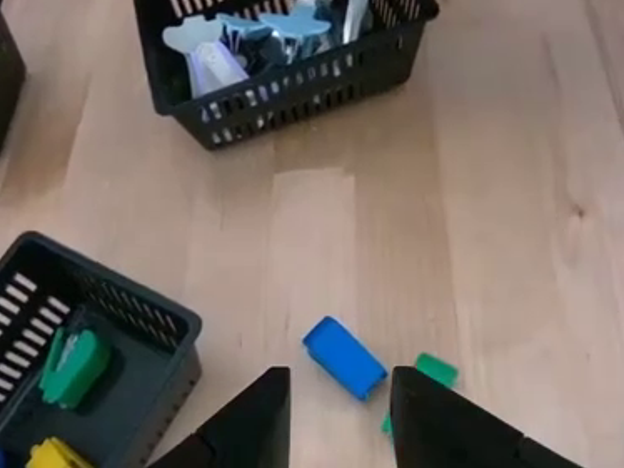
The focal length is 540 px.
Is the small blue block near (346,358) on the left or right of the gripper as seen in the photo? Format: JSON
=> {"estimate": "right"}
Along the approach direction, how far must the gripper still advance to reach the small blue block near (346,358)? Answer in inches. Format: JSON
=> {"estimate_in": 4.8}
